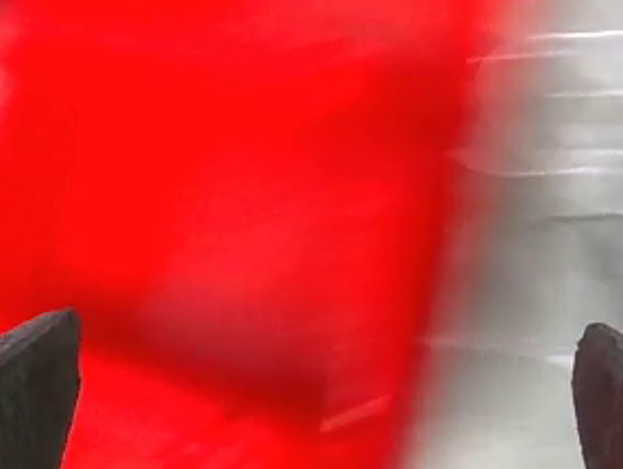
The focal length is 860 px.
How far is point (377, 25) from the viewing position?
0.350 m

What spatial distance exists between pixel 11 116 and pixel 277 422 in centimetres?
14.7

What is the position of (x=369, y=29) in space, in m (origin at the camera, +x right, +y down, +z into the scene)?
(0.024, -0.084, 0.351)

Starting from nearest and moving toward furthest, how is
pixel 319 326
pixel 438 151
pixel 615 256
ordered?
pixel 438 151
pixel 615 256
pixel 319 326

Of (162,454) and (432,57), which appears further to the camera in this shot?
(432,57)

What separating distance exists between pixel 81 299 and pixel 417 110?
17.5 centimetres

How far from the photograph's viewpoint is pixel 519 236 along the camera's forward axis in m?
0.323

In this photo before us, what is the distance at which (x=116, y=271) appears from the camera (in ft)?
1.210

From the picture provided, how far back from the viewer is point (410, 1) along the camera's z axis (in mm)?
347

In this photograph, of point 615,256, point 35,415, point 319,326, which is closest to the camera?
point 35,415

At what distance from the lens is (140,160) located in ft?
1.217

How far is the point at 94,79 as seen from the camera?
0.300 metres

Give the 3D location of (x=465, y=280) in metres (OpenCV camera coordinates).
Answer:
(0.060, 0.018, 0.328)

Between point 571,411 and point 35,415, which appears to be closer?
point 35,415

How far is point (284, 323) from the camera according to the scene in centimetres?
34.4

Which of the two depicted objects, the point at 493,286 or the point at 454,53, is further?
the point at 493,286

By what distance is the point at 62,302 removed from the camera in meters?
0.374

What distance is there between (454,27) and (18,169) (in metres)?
0.171

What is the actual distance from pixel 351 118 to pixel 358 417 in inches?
3.90

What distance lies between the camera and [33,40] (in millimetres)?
307

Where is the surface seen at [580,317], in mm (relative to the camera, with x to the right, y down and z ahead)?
(100, 31, 312)

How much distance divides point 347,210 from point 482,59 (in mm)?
79

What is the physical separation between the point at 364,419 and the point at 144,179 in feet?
0.489
